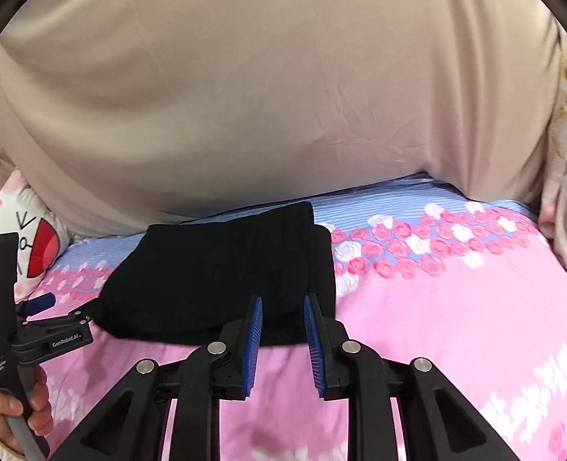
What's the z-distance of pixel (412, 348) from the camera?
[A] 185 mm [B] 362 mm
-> [A] 185 mm
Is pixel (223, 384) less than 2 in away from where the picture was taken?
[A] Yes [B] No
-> [B] No
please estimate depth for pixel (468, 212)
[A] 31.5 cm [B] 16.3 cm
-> [A] 31.5 cm
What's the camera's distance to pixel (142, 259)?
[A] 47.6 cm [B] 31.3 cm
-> [B] 31.3 cm
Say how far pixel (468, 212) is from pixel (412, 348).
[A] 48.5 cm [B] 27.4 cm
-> [B] 27.4 cm
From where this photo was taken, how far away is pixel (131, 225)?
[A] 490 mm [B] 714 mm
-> [A] 490 mm
